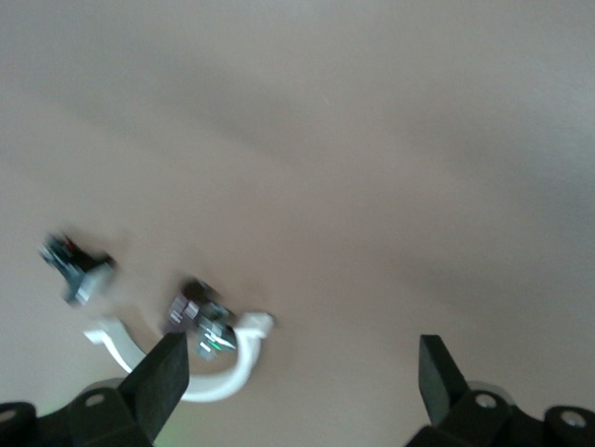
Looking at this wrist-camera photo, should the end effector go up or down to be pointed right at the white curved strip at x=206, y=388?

Down

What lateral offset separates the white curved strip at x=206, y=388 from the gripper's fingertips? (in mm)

Left by 117 mm

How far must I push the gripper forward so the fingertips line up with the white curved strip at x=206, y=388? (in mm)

233 mm

